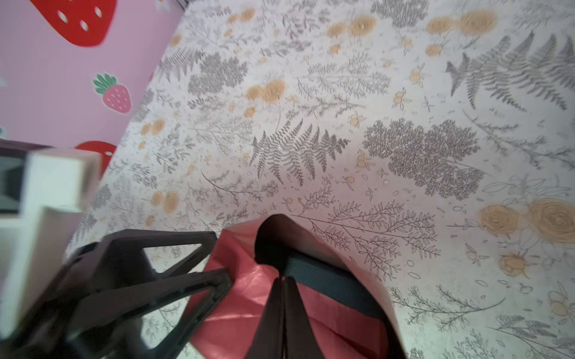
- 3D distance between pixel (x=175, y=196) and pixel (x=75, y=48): 39.4cm
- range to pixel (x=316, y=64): 34.1cm
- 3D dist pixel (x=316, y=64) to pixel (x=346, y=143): 14.9cm
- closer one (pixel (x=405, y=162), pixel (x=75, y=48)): Pixel (x=405, y=162)
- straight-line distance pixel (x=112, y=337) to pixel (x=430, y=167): 30.5cm
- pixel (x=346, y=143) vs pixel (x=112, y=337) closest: Pixel (x=112, y=337)
